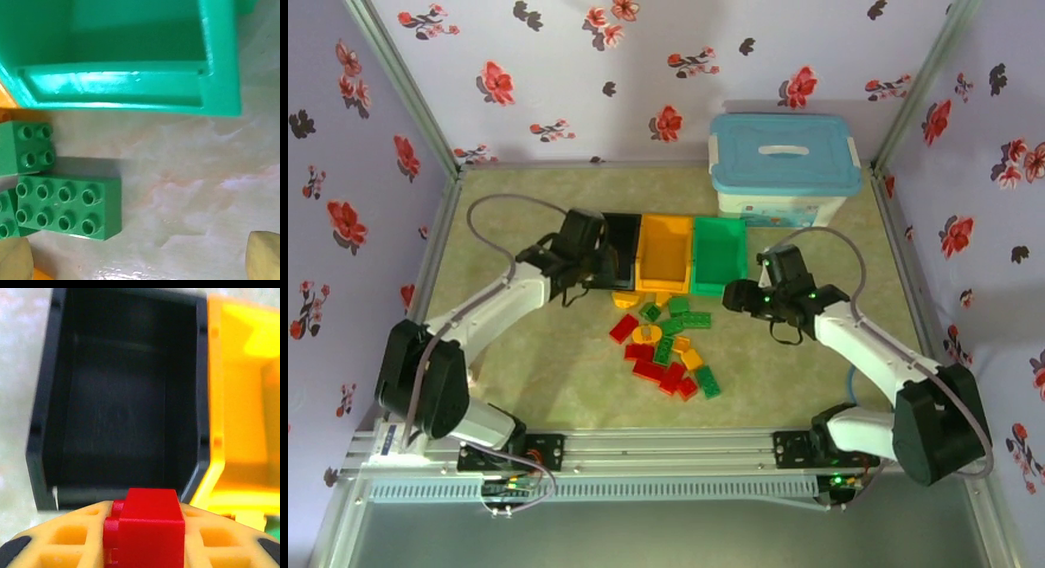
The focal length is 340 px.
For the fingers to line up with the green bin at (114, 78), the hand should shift 1.0 cm left.
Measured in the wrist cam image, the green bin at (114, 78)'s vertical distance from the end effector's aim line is 2.5 cm up.
